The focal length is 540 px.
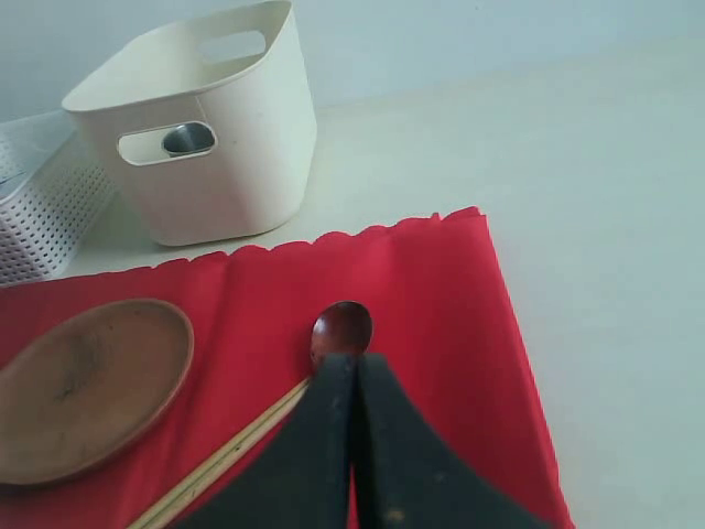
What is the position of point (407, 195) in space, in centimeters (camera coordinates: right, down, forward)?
(5.1, -4.3, 48.8)

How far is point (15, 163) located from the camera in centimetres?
65.8

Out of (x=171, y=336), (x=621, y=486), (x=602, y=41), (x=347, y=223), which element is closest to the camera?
(x=621, y=486)

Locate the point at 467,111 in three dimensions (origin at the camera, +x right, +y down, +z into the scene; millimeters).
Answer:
(127, -143, 592)

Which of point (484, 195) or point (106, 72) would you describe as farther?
point (106, 72)

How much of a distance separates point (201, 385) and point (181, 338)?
0.045 metres

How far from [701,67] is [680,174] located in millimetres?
208

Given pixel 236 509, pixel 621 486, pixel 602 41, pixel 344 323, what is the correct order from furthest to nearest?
pixel 602 41 → pixel 344 323 → pixel 621 486 → pixel 236 509

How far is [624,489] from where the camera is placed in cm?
25.2

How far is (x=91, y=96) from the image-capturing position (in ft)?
1.575

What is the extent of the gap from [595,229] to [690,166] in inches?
4.25

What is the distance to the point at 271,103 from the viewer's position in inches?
17.37

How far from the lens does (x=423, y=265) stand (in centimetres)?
39.4

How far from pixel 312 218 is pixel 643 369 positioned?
11.33 inches

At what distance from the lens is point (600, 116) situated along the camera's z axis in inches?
20.59

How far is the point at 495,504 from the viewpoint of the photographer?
0.066 m

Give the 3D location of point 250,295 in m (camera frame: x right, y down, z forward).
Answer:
(-0.076, 0.040, 0.413)

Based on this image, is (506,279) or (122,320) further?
(122,320)

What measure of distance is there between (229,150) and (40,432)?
0.764 feet

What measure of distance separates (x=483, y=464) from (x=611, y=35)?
1.793ft

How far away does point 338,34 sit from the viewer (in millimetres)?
640

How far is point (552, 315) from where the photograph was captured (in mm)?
342

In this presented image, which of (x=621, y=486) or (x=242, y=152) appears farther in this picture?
(x=242, y=152)
